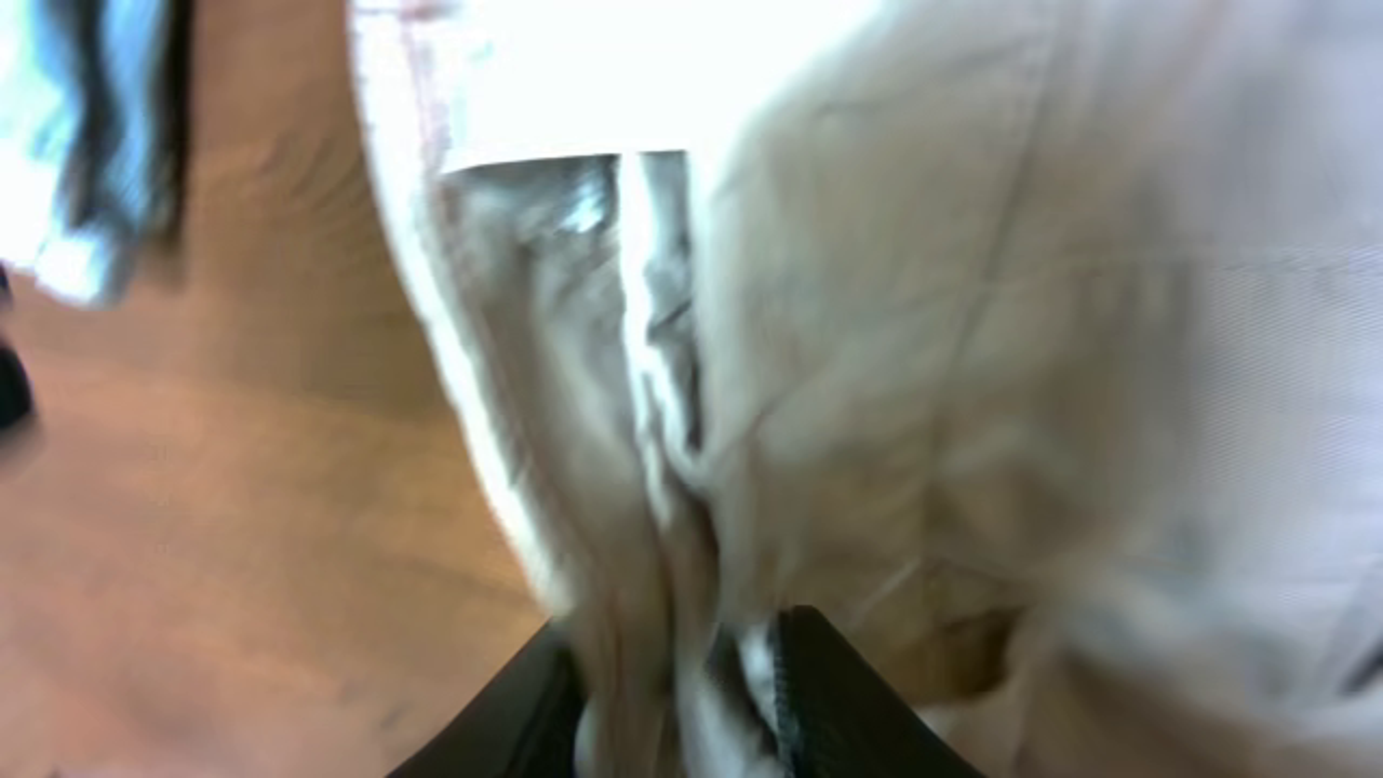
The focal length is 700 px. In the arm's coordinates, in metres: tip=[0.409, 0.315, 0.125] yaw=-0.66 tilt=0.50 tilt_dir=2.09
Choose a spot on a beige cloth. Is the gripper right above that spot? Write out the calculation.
Beige cloth: at (915, 366)
Spot straight below the gripper: (879, 420)
Offset right in the picture ~ 0.008 m
Offset up in the picture ~ 0.016 m
Picture right, in the arm's axes = (cos(yaw), sin(yaw)) = (cos(-0.66), sin(-0.66)) = (0.790, -0.613)
Picture up, in the arm's axes = (-sin(yaw), cos(yaw)) = (0.613, 0.790)
Move = offset right * picture right + offset up * picture up = 0.008 * (0.790, -0.613) + 0.016 * (0.613, 0.790) = (0.016, 0.008) m
New position = tip + move = (0.409, 0.315) + (0.016, 0.008) = (0.425, 0.323) m
Length of the move = sqrt(0.016**2 + 0.008**2) = 0.018 m
Lined up (within 0.02 m)? 0.018 < 0.02, so yes
